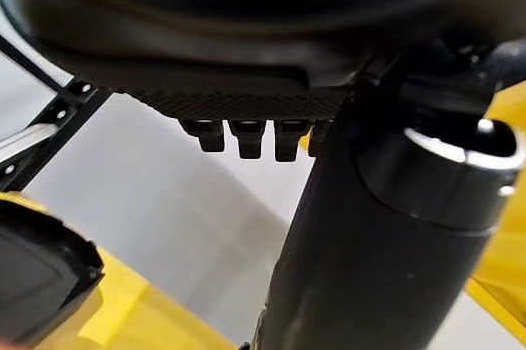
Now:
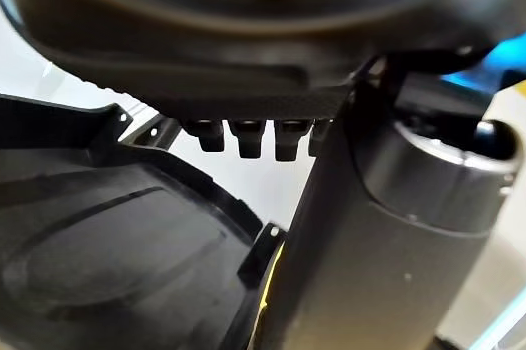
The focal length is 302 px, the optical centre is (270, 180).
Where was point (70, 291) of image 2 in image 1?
out of view
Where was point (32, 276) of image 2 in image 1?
out of view
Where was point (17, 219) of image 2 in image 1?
out of view
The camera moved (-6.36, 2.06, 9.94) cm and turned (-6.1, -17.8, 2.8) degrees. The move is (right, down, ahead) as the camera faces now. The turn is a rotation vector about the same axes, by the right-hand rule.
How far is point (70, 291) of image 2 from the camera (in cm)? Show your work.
In image 1: out of view, so can't triangulate
Estimated depth ≈ 11.8 cm
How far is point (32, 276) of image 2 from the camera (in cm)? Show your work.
In image 1: out of view, so can't triangulate
Estimated depth ≈ 11.1 cm
